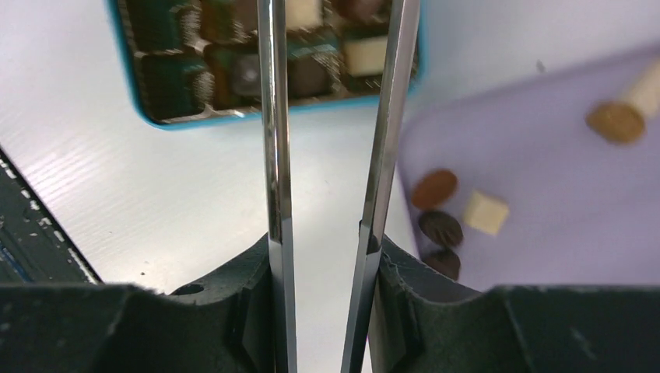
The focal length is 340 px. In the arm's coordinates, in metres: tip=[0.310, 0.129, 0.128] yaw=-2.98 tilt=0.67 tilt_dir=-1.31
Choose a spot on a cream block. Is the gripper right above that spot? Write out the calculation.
Cream block: pixel (486, 211)
Where the gripper would land: (338, 174)
Error right in the image ≈ 0.110 m
Error up in the image ≈ -0.023 m
Image right, in the arm's axes = (cos(yaw), sin(yaw)) = (cos(-2.98), sin(-2.98)) = (-0.987, -0.161)
Image up, in the arm's axes = (-sin(yaw), cos(yaw)) = (0.161, -0.987)
Move = error right × image right + error up × image up = 0.110 × (-0.987, -0.161) + (-0.023) × (0.161, -0.987) = (-0.112, 0.005) m
Target = tip + move = (0.310, 0.129) + (-0.112, 0.005) = (0.198, 0.134) m
Length of the move = √((-0.112)² + 0.005²) = 0.112 m
Lined up (within 0.02 m)? 0.112 ≥ 0.02, so no
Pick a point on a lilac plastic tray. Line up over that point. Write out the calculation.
Lilac plastic tray: pixel (512, 137)
Where the gripper would land: (338, 174)
Error right in the image ≈ 0.127 m
Error up in the image ≈ 0.030 m
Image right, in the arm's axes = (cos(yaw), sin(yaw)) = (cos(-2.98), sin(-2.98)) = (-0.987, -0.161)
Image up, in the arm's axes = (-sin(yaw), cos(yaw)) = (0.161, -0.987)
Move = error right × image right + error up × image up = 0.127 × (-0.987, -0.161) + 0.030 × (0.161, -0.987) = (-0.121, -0.050) m
Target = tip + move = (0.310, 0.129) + (-0.121, -0.050) = (0.189, 0.079) m
Length of the move = √((-0.121)² + (-0.050)²) = 0.131 m
Lined up to begin with (within 0.02 m)? 0.131 ≥ 0.02, so no
